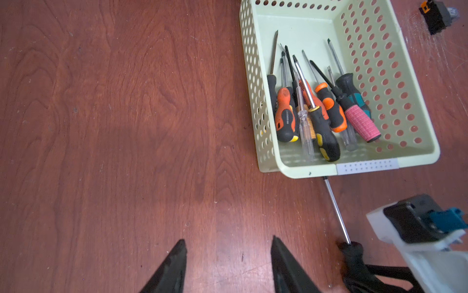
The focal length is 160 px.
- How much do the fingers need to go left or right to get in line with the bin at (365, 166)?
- Looks like 0.145 m right.
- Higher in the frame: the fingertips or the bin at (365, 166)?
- In the frame, the bin at (365, 166) appears higher than the fingertips.
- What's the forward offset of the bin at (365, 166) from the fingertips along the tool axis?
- 0.086 m ahead.
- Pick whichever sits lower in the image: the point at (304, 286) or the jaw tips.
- The point at (304, 286) is lower in the image.
